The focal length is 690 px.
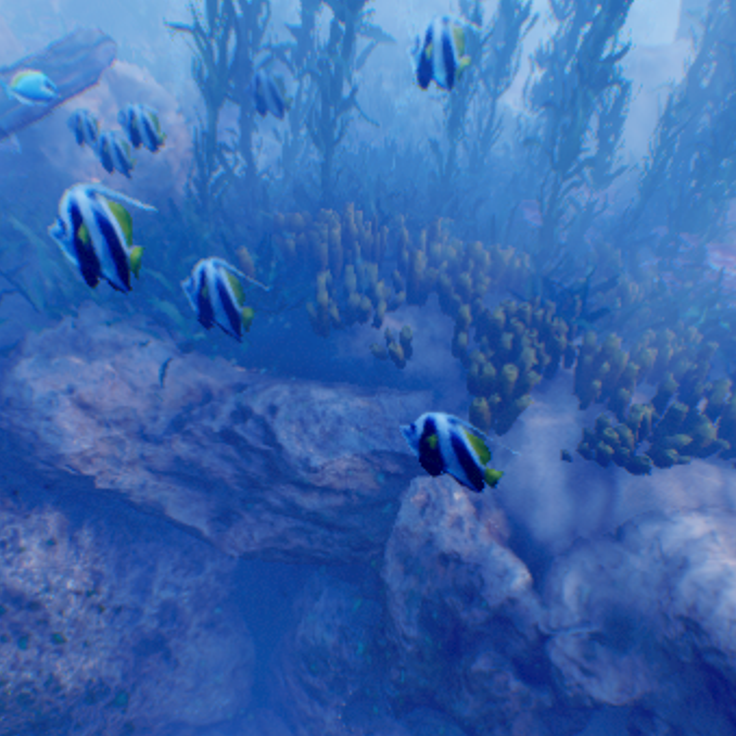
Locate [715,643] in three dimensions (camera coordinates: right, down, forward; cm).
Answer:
(279, 223, 529)

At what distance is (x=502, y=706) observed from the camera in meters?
6.38

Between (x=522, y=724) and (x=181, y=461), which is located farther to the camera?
(x=181, y=461)

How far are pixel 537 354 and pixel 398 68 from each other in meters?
22.2

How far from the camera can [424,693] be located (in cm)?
686

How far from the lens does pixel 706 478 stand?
22.5 ft

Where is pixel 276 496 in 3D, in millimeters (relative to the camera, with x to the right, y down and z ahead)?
(-971, 1402, 7281)

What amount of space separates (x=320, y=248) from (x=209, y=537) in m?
3.96

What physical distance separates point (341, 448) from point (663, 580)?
11.0ft

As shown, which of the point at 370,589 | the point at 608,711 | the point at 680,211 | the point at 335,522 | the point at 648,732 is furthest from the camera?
the point at 680,211

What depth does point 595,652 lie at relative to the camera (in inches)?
238

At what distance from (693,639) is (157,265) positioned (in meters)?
7.46

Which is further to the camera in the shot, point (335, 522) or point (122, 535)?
point (122, 535)

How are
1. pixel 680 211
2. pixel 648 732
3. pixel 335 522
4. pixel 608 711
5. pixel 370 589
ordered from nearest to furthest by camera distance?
pixel 648 732
pixel 608 711
pixel 335 522
pixel 370 589
pixel 680 211

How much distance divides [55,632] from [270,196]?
21.7 feet

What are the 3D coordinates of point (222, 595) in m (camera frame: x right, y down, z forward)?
(-1.86, 2.95, 8.57)

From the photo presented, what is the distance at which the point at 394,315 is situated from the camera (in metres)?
8.77

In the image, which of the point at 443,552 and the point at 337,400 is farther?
the point at 337,400

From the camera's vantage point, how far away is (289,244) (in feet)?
30.7

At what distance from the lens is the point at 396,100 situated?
76.8ft

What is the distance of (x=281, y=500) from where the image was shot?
727 cm

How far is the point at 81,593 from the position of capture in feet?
24.8

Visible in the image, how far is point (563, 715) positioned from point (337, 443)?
3.54 metres
